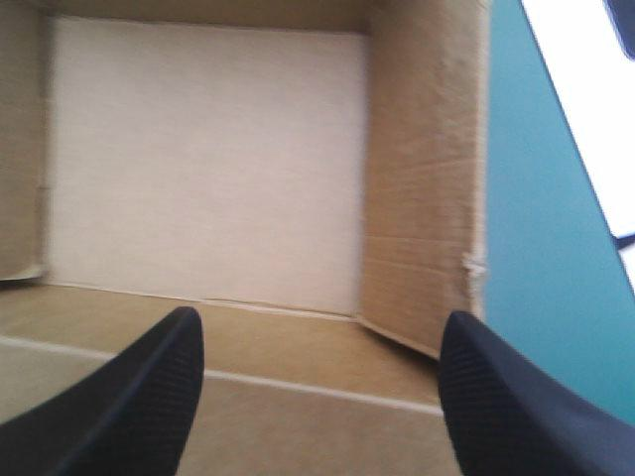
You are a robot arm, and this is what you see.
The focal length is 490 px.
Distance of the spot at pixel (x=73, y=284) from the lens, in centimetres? About 33.1 cm
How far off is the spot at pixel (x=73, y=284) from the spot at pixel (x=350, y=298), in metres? About 0.185 m
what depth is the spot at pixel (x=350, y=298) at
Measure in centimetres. About 30.7 cm
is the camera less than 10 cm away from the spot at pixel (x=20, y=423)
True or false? True
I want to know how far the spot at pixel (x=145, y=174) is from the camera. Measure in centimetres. About 33.0 cm
